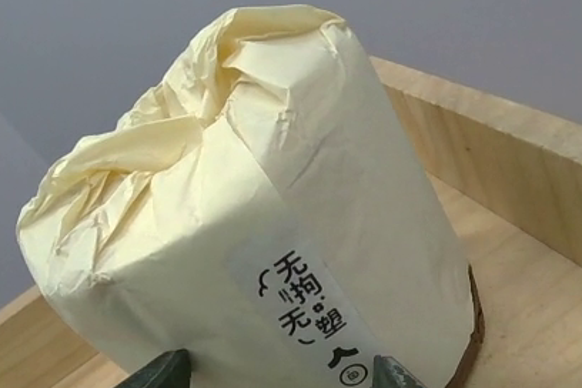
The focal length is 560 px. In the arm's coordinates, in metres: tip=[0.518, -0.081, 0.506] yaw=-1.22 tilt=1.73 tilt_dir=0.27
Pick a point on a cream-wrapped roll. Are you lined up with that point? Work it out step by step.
Cream-wrapped roll: pixel (254, 226)
Going straight down, the gripper lands at: (279, 365)
Gap right in the image: about 0.016 m (as if seen from straight overhead; perspective puts the point's pixel left of the landing spot)
Gap up in the image: about 0.002 m
Image right, in the arm's axes = (cos(yaw), sin(yaw)) = (cos(-1.22), sin(-1.22)) = (0.344, -0.939)
Image up, in the arm's axes = (-sin(yaw), cos(yaw)) = (0.939, 0.344)
Move = gap right * image right + gap up * image up = 0.016 * (0.344, -0.939) + 0.002 * (0.939, 0.344) = (0.007, -0.014) m
New position = tip + move = (0.518, -0.081) + (0.007, -0.014) = (0.525, -0.095) m
Distance to move = sqrt(0.007^2 + (-0.014)^2) = 0.016 m
Lined up (within 0.02 m)? 0.016 < 0.02, so yes
